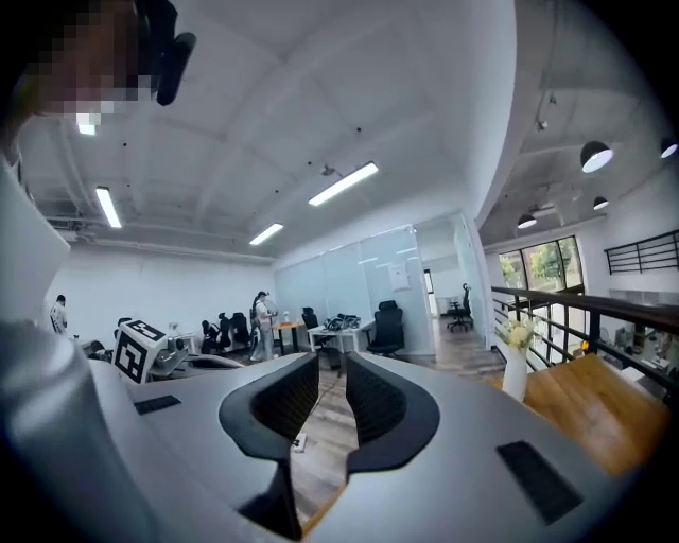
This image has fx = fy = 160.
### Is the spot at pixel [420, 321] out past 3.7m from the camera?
No

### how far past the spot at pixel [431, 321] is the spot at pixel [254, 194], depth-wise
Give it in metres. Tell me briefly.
Close to 0.6m.

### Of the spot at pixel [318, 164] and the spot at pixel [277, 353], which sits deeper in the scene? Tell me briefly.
I'd go with the spot at pixel [277, 353].

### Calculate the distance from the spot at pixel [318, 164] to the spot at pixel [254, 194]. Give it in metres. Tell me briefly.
My estimate is 1.6m.

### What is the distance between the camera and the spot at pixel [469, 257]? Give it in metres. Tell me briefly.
About 2.5m.

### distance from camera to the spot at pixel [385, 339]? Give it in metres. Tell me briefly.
It's about 2.4m away.

